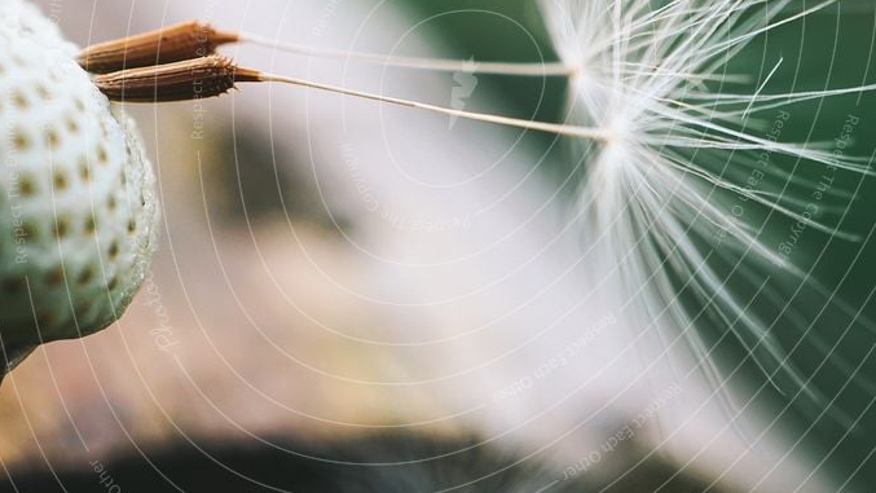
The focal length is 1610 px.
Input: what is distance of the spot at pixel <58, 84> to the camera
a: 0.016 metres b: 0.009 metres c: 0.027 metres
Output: c
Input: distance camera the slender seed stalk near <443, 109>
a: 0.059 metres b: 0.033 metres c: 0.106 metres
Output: b
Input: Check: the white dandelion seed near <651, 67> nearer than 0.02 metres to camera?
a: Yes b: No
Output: b
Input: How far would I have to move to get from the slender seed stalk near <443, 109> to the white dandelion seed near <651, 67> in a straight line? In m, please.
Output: 0.004 metres
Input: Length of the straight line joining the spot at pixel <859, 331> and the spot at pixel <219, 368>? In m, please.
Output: 0.014 metres
